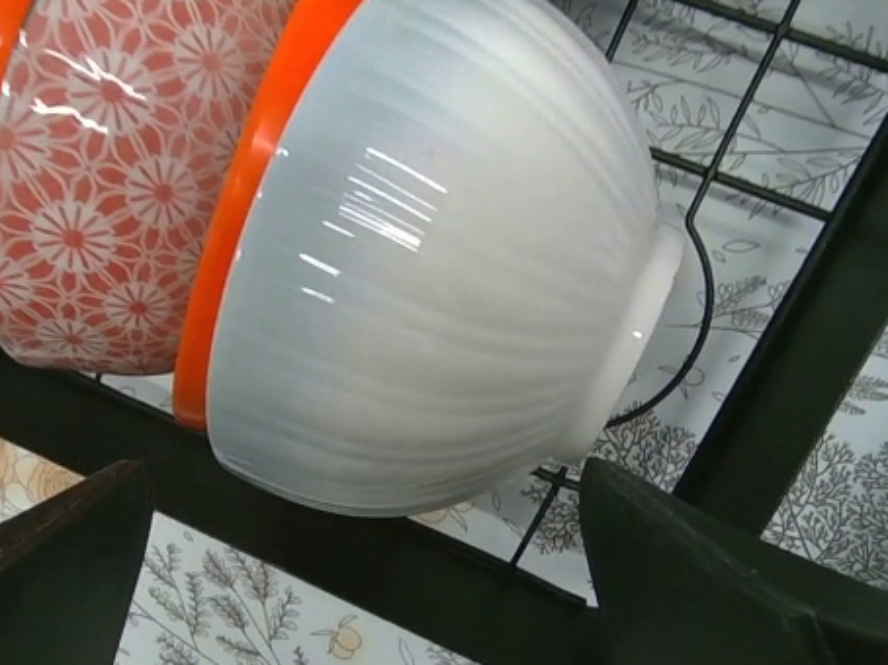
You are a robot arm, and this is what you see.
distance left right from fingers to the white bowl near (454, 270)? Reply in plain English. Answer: Laterally, the white bowl near (454, 270) lies away from the gripper tips by 0.014 m to the right.
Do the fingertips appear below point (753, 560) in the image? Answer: No.
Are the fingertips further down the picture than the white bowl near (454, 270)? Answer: Yes.
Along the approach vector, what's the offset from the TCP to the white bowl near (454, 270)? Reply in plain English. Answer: The axial distance from the jaws to the white bowl near (454, 270) is 0.007 m.
